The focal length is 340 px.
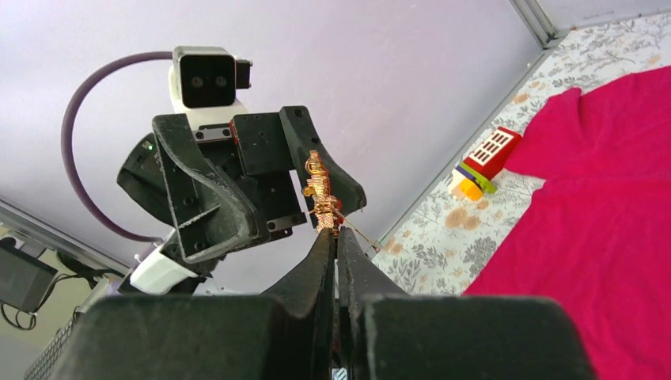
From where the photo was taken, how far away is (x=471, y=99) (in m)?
0.82

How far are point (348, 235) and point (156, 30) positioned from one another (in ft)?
2.22

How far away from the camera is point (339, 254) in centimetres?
11.3

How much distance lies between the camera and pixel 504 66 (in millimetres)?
814

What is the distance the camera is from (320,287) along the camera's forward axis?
84mm

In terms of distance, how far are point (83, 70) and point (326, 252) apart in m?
0.72

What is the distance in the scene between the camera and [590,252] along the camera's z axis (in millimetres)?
413

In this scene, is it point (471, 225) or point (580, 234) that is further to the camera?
point (471, 225)

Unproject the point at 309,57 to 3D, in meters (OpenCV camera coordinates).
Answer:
(-0.060, -0.281, 0.703)

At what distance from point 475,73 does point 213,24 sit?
0.58 meters

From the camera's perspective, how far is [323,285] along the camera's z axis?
86 mm

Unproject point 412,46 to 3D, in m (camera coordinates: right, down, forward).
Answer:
(0.162, -0.324, 0.747)

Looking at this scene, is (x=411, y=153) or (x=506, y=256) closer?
(x=506, y=256)

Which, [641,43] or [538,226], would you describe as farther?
[641,43]

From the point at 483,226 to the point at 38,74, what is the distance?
821mm

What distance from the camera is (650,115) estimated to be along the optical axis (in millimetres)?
464

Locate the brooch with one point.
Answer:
[321,193]

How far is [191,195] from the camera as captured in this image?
22.5cm
